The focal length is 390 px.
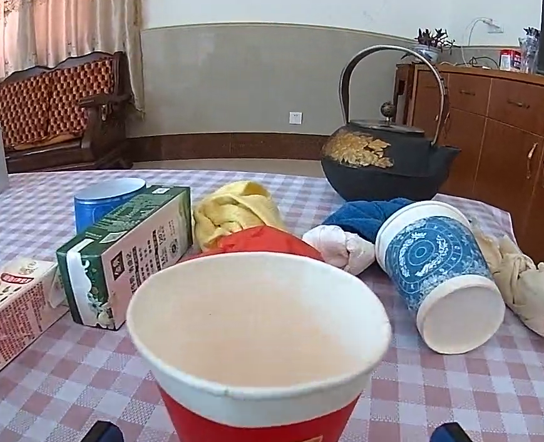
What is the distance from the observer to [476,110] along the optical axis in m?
1.423

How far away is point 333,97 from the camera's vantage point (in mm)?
2583

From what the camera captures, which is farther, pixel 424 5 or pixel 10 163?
pixel 424 5

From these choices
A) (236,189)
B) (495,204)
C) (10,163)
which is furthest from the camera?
(10,163)

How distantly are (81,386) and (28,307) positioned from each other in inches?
2.69

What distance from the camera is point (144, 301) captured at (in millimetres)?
109

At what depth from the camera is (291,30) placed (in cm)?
240.5

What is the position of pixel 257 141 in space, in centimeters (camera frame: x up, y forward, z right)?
(56.8, 268.2, -10.0)

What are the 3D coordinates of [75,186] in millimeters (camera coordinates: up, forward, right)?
(67, 543, -301)

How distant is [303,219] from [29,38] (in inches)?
117.16

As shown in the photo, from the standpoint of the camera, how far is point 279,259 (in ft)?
0.432

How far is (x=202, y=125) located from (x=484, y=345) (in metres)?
2.619

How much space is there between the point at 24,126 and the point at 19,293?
2.753 meters

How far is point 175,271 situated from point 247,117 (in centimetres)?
261.8

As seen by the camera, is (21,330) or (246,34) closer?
(21,330)

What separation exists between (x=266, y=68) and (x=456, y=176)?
1486mm

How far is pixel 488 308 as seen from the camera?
0.186m

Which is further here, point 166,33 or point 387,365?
point 166,33

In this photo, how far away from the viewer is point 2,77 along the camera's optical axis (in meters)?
2.325

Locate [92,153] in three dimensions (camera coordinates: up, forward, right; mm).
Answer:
(421, 1958, -978)

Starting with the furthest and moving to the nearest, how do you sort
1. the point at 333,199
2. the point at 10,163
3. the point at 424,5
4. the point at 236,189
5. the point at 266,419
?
1. the point at 424,5
2. the point at 10,163
3. the point at 333,199
4. the point at 236,189
5. the point at 266,419

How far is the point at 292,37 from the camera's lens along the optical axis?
2.421 metres

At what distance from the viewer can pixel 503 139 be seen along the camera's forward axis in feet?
4.070
